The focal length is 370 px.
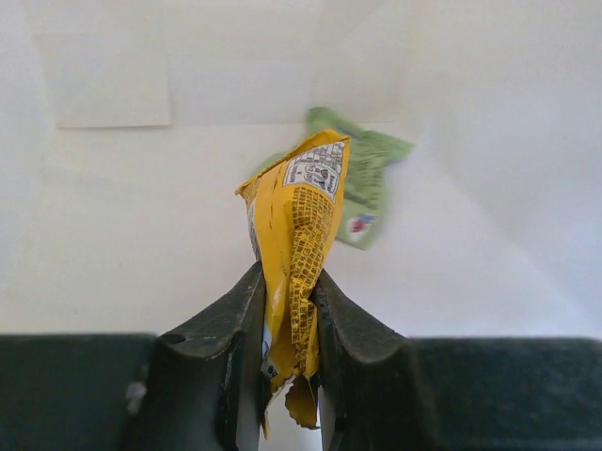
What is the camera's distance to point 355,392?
54mm

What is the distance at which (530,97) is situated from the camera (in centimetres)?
36.2

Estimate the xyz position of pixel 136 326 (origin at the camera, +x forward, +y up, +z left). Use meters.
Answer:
(0.194, -0.052, 0.083)

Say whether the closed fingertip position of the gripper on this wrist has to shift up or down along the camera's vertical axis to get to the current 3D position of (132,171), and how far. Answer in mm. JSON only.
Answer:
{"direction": "up", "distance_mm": 56}

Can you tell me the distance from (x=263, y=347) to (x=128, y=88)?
0.790 ft

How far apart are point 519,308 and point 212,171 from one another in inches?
8.94

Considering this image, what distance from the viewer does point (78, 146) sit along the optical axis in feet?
0.79

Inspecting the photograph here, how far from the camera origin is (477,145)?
12.60 inches

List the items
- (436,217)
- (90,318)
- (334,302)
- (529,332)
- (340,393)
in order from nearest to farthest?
(340,393), (334,302), (90,318), (529,332), (436,217)

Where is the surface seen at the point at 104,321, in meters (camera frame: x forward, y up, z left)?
(0.192, -0.049, 0.099)

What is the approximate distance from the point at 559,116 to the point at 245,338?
1.322 ft

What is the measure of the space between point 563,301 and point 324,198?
0.734 ft

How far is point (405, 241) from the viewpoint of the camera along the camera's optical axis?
0.26 m

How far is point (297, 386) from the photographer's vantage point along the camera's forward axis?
0.11 m

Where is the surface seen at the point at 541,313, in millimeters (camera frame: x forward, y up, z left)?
(246, -58, -167)

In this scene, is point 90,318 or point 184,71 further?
point 184,71

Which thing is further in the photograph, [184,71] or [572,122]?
[572,122]

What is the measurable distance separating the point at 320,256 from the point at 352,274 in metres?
0.11

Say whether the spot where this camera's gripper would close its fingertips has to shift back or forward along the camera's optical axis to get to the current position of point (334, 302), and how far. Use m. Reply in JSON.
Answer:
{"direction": "back", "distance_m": 0.047}

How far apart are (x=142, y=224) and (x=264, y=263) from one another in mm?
127

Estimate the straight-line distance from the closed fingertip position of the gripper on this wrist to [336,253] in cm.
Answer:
9.4

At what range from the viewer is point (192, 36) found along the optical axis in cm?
30.8

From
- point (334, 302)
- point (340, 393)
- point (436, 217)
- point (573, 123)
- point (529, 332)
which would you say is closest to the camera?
point (340, 393)

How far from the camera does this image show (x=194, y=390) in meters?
0.05

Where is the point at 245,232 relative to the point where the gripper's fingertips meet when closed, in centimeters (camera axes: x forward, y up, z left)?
(8.4, 1.6, 2.9)

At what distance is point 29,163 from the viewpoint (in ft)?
0.75

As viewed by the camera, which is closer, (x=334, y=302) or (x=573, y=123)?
(x=334, y=302)
